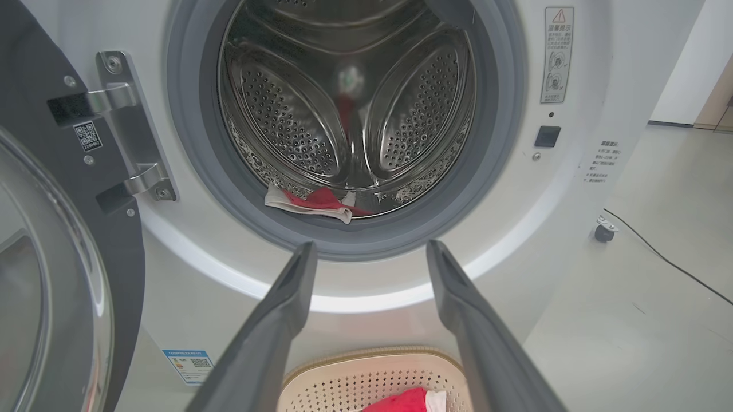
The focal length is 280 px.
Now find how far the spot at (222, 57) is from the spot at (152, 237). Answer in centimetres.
17.2 centimetres
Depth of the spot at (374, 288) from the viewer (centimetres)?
31.9 centimetres
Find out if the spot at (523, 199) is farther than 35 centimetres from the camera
No
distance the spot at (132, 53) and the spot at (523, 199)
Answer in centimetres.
34.1 centimetres
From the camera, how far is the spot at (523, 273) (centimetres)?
31.0 centimetres
